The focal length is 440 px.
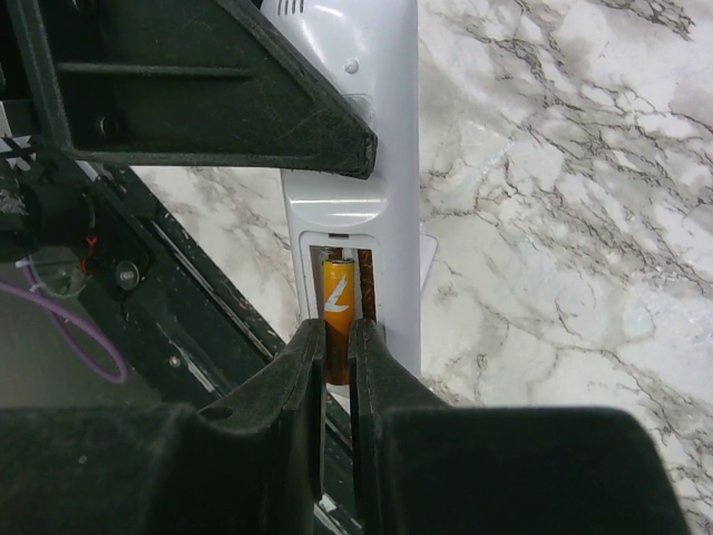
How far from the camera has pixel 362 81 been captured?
113 millimetres

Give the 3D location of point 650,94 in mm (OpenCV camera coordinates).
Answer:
(197, -119, 293)

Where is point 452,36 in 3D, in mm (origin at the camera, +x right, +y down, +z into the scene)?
(71, -176, 328)

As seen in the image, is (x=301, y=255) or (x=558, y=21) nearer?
(x=301, y=255)

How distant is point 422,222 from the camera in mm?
352

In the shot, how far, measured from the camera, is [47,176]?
45.9 cm

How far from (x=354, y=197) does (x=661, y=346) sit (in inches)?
11.48

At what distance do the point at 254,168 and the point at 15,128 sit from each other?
0.287 metres

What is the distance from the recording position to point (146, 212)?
0.441m

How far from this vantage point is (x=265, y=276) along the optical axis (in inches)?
15.83

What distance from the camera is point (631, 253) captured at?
1.012ft

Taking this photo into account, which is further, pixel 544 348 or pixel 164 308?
pixel 164 308

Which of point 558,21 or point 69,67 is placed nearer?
point 69,67

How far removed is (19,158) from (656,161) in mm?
599

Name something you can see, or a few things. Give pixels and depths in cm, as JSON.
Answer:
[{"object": "battery", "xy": [338, 303], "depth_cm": 14.3}]

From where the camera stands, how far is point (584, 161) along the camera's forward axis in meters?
0.311

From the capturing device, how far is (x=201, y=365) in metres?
0.436
